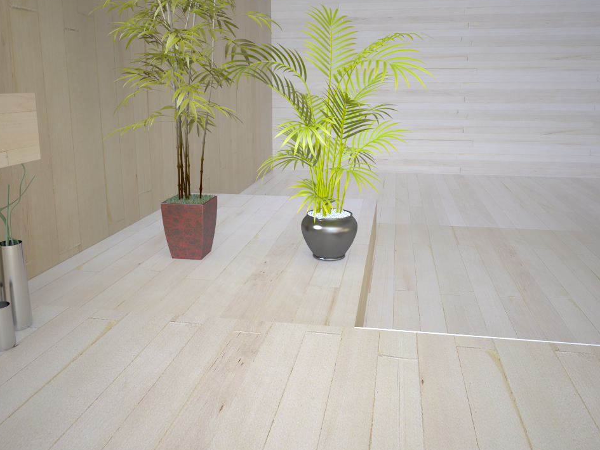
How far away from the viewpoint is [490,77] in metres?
6.14

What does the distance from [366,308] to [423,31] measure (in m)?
4.39

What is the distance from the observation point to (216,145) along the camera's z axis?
183 inches

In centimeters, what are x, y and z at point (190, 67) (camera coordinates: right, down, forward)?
(-48, -69, 243)

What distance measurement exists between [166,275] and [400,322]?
1057 millimetres

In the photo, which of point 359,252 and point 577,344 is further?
point 359,252

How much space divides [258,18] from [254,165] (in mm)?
1543

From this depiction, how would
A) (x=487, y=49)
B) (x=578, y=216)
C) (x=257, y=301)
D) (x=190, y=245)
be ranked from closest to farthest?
(x=257, y=301), (x=190, y=245), (x=578, y=216), (x=487, y=49)

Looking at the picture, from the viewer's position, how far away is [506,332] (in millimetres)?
2466

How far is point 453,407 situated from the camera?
4.74ft

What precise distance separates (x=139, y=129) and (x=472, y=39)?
4279 mm

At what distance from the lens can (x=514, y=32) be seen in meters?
5.99

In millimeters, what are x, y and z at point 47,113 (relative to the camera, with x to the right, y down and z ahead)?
(-1080, -475, 2371)

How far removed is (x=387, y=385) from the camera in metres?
1.54

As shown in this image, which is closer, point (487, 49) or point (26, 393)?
point (26, 393)

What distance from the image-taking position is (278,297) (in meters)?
2.14

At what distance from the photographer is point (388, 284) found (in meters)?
3.03

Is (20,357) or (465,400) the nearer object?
(465,400)

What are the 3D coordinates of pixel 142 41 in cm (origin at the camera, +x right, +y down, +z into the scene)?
(-92, -107, 321)

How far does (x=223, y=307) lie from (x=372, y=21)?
5.01 meters

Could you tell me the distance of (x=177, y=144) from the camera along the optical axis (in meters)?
2.49

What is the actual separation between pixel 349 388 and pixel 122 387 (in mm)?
607

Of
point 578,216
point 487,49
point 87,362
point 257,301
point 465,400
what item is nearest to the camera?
point 465,400
